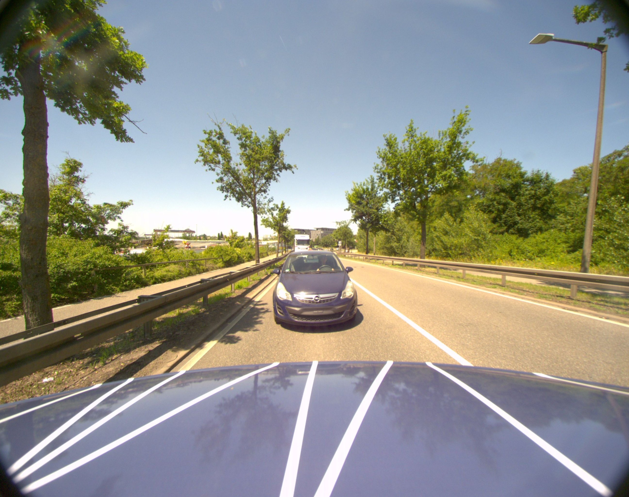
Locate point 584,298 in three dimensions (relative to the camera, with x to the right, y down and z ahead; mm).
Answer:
(7756, 1361, 6372)

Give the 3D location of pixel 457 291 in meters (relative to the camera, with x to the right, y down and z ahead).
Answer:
(5.05, 1.44, 7.85)

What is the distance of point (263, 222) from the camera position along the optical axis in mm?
25719

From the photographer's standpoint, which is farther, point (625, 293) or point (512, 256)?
point (512, 256)

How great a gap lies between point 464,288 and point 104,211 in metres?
13.9

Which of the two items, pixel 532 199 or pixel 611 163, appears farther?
pixel 532 199

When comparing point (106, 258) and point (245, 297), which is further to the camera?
point (106, 258)

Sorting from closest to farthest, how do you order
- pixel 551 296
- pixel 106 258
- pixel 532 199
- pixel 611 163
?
pixel 551 296 → pixel 106 258 → pixel 611 163 → pixel 532 199

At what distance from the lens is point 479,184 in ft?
89.5

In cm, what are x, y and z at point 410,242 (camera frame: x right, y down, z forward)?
(1426, -121, 3309)

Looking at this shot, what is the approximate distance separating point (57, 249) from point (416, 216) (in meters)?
15.9

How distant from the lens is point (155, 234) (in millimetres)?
18789

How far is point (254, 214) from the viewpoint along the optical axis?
45.8ft

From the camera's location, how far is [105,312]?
18.3 feet

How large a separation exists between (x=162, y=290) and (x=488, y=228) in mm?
26059

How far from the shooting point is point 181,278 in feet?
34.1

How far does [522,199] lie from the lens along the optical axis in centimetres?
2573

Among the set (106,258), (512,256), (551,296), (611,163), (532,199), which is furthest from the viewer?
(532,199)

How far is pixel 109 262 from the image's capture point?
283 inches

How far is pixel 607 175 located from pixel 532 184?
10.1 metres

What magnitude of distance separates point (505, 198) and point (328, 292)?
96.9 ft

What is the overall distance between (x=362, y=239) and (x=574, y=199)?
30.4 metres

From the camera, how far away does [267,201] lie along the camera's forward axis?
14048 millimetres
